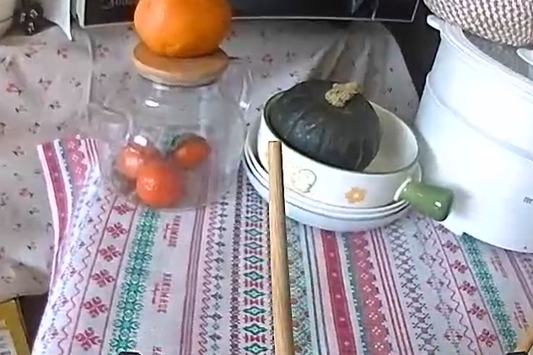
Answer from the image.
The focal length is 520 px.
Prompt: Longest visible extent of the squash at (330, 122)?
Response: ~10.8cm.

